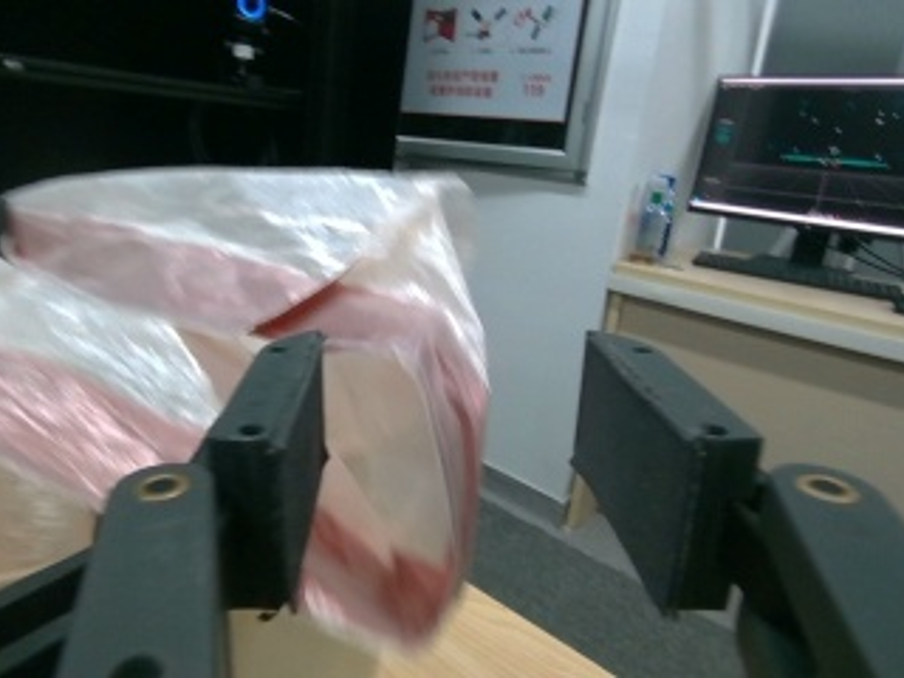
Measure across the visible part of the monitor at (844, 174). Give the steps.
True size ≈ 35.8 cm
Endpoints: (844, 77), (844, 233)
Apparent size = 233 − 77 = 156 px
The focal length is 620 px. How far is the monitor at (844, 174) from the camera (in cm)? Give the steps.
Distance = focal length × true size ÷ apparent size = 620 × 35.8 ÷ 156 = 142.3 cm
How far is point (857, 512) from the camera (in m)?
0.060
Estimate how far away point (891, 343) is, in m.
1.105
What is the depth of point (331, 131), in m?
1.531
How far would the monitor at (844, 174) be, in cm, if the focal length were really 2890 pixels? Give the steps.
Distance = focal length × true size ÷ apparent size = 2890 × 35.8 ÷ 156 = 663.2 cm
